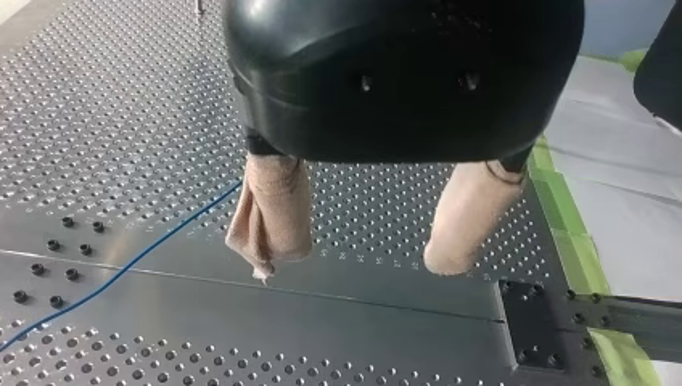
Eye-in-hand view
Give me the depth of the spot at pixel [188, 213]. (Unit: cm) 53.5
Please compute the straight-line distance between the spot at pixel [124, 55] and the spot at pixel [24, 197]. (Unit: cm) 30.0
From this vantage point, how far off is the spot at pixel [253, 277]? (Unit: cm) 48.2
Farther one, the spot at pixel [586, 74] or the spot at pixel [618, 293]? spot at pixel [586, 74]
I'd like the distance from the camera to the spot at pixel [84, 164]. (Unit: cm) 55.7
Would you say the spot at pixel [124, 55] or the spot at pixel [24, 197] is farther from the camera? spot at pixel [124, 55]
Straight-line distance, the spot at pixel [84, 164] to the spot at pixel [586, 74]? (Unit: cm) 90.1
